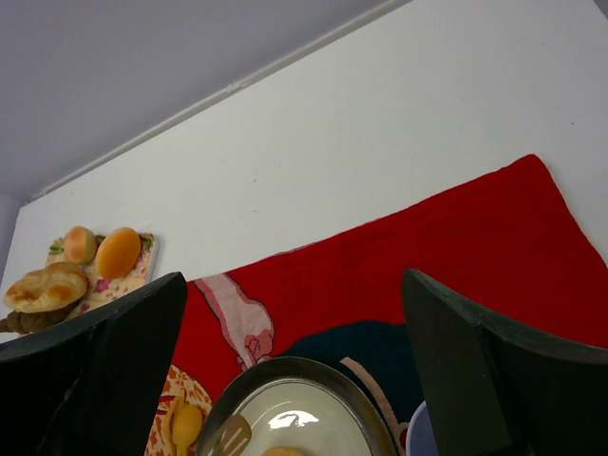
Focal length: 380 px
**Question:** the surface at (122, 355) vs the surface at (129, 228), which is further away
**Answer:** the surface at (129, 228)

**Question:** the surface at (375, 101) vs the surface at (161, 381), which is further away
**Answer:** the surface at (375, 101)

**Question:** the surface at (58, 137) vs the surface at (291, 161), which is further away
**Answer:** the surface at (58, 137)

